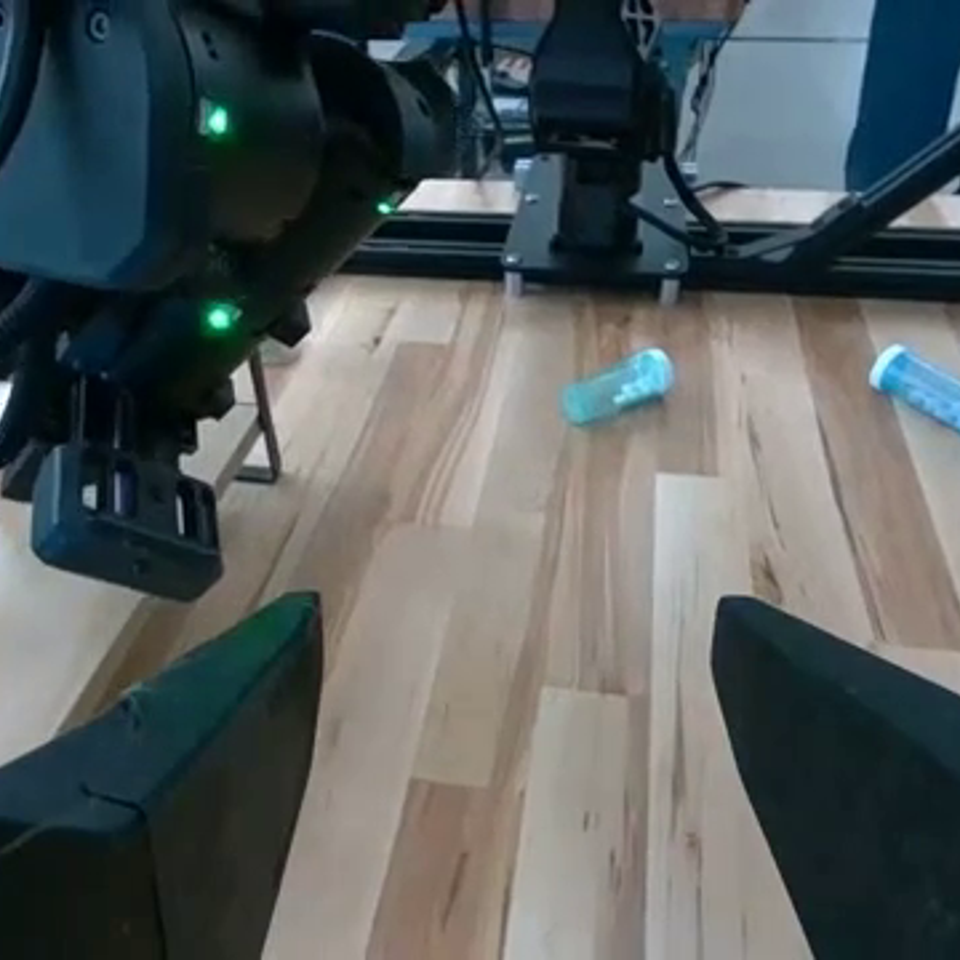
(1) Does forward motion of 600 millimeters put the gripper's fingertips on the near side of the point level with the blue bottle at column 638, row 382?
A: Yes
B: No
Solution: B
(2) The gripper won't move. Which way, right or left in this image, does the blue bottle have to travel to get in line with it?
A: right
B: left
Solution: B
